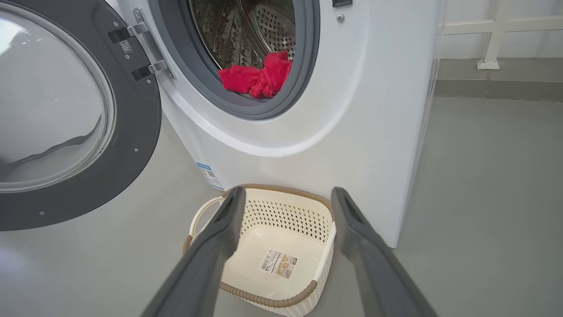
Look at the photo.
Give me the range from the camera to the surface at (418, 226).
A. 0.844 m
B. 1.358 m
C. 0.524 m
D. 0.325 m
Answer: C.
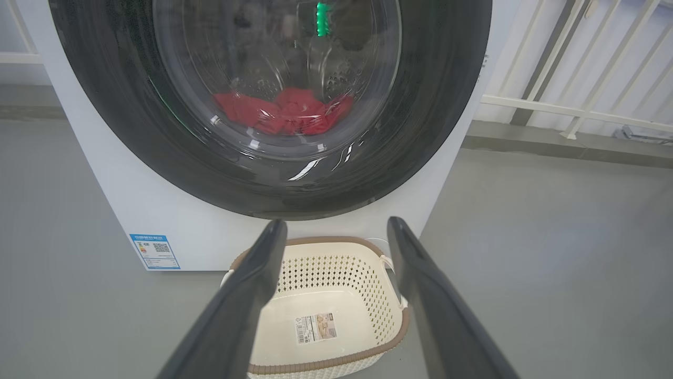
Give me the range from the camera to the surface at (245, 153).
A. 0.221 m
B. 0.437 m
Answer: B.
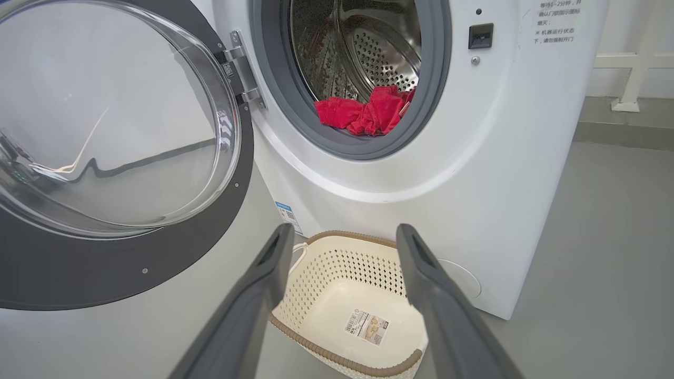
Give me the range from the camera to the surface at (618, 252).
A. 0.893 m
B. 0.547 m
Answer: B.
